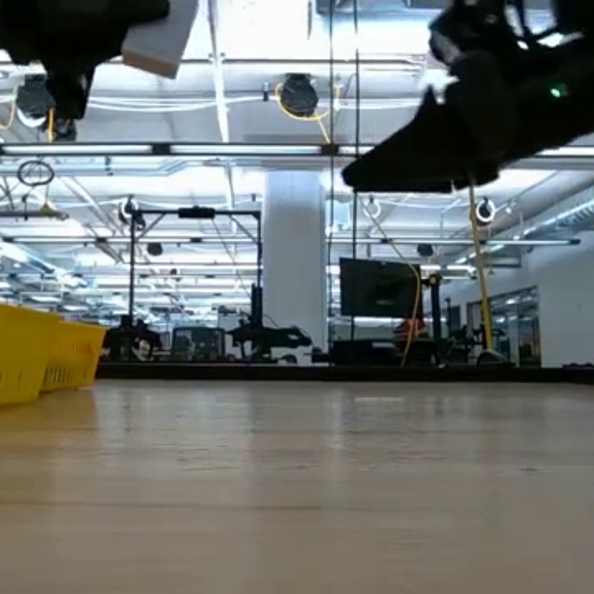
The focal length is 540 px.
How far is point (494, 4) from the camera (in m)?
0.316
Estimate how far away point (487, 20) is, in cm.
31.9
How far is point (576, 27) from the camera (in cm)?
34.4
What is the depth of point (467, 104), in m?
0.276
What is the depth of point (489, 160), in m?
0.359
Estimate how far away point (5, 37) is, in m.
0.337
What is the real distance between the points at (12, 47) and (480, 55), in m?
0.281
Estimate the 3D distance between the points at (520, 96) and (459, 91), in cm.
7.7
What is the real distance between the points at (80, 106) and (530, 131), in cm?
31.0
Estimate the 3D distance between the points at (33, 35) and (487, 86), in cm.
29.1
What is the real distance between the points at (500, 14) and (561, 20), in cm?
6.0
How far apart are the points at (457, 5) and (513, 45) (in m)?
0.042
